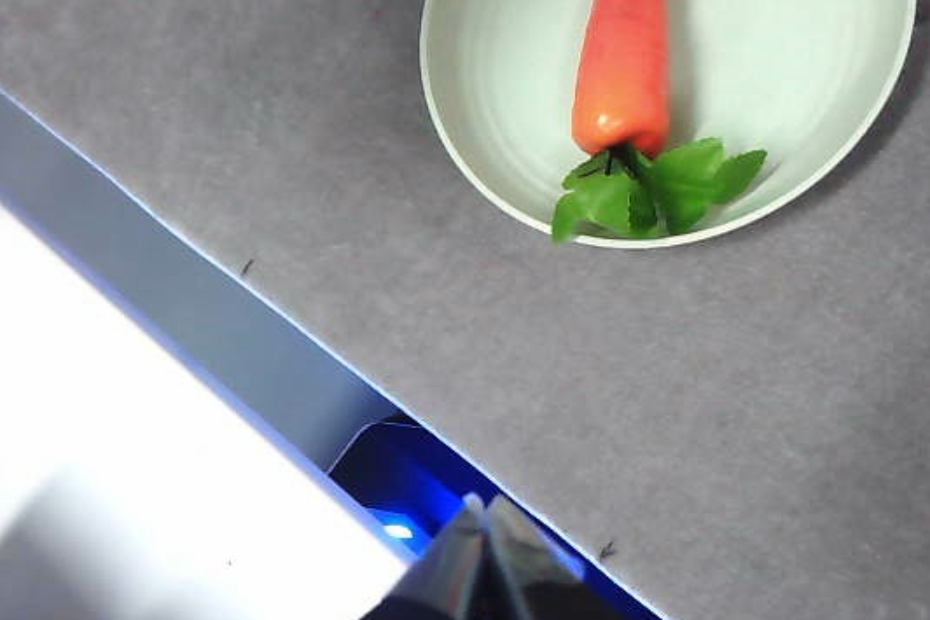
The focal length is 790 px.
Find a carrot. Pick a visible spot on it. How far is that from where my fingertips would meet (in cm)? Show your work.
Where the fingertips would meet: pixel (486, 523), depth ≈ 13.4 cm
Carrot: pixel (623, 67), depth ≈ 31.0 cm
Ahead = object depth - fingertip depth = 31.0 - 13.4 = 17.6 cm
Right of the fingertips ≈ 5.3 cm
Down from the fingertips ≈ -14.5 cm
Total distance = sqrt(ahead^2 + right^2 + down^2) = sqrt(17.6^2 + 5.3^2 + (-14.5)^2) = 23.4 cm
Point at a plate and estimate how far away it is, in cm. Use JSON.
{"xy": [791, 42], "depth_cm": 32.9}
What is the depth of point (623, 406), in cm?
33.0
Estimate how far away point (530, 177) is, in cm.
35.3
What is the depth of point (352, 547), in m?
0.350
